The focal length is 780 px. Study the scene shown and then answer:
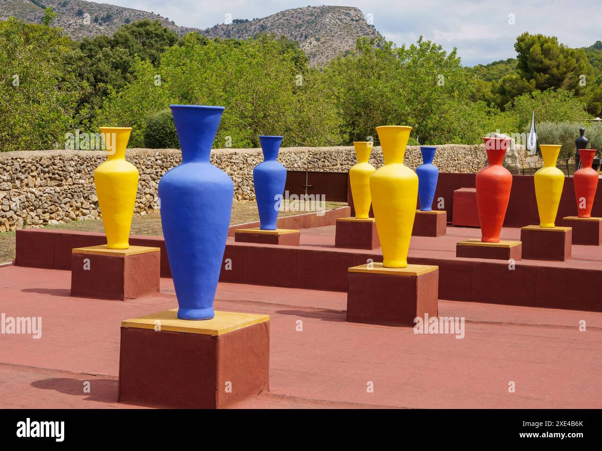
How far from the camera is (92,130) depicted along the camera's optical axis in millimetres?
29129

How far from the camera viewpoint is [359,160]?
13.0 metres

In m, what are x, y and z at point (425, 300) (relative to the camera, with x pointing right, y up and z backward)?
(1.13, -0.68, -7.05)

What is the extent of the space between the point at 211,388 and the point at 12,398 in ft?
3.75

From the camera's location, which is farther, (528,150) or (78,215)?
(528,150)

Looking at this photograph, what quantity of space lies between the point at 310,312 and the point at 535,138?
34336 mm

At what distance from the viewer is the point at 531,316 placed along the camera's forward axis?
299 inches

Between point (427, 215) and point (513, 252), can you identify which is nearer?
point (513, 252)

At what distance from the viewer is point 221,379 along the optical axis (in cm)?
410

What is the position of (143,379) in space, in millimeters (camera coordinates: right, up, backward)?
(-862, -843, -4249)

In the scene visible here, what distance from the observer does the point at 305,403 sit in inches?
171

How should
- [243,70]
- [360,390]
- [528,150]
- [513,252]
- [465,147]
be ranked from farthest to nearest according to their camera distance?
[528,150], [465,147], [243,70], [513,252], [360,390]

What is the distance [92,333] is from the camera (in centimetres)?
629

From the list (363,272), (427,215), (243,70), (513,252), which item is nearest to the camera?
(363,272)

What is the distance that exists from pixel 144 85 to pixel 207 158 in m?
23.0

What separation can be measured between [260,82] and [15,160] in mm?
13295

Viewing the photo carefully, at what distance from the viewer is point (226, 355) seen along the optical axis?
4152 mm

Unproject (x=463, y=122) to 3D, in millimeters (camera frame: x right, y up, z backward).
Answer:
(7255, 4595, -34636)

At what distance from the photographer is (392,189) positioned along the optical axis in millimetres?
6892

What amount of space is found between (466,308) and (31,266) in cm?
564

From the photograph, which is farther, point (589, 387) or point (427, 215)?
point (427, 215)

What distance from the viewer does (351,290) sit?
7.12 m

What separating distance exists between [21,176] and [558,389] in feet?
35.4
